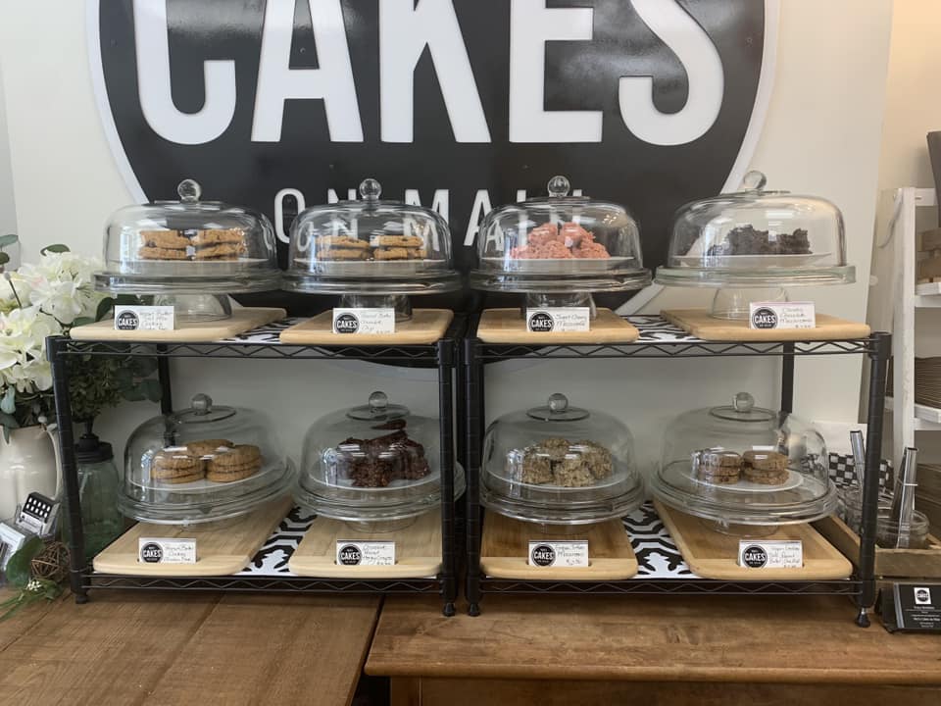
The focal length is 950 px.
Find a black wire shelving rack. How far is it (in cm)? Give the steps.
Pixel: (675, 348)
Opposite edges: (467, 454), (881, 451)
Size in the image = √((881 - 467)² + (454 - 451)²) = 414 px
Physical size ≈ 60.4 cm
Depth = focal length · physical size / size in the image = 950 · 60.4 / 414 = 138.6 cm
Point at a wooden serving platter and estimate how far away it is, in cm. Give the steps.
Pixel: (186, 328)
Opposite edges: (73, 336), (286, 315)
Size in the image = √((286 - 73)² + (336 - 315)²) = 214 px
Physical size ≈ 31.3 cm
Depth = focal length · physical size / size in the image = 950 · 31.3 / 214 = 138.9 cm
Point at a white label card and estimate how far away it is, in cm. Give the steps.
Pixel: (770, 554)
Opposite edges: (738, 553), (803, 554)
Size in the image = √((803 - 738)² + (554 - 553)²) = 65 px
Physical size ≈ 9.4 cm
Depth = focal length · physical size / size in the image = 950 · 9.4 / 65 = 137.4 cm
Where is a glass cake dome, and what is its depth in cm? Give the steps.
Pixel: (756, 244)
Opposite edges: (668, 252), (844, 238)
Size in the image = √((844 - 668)² + (252 - 238)²) = 177 px
Physical size ≈ 26.7 cm
Depth = focal length · physical size / size in the image = 950 · 26.7 / 177 = 143.3 cm
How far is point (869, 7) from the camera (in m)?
1.593
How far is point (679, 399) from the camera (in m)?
1.720
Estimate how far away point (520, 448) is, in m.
1.494
